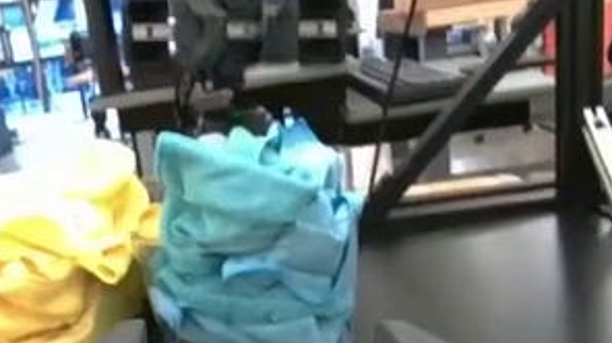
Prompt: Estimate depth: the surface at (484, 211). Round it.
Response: 0.76 m.

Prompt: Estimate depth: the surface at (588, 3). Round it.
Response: 0.71 m.

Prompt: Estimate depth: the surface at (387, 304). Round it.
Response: 0.56 m.

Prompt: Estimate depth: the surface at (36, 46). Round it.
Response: 4.81 m.

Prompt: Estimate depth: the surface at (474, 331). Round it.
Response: 0.50 m.

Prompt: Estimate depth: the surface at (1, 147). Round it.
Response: 4.74 m.

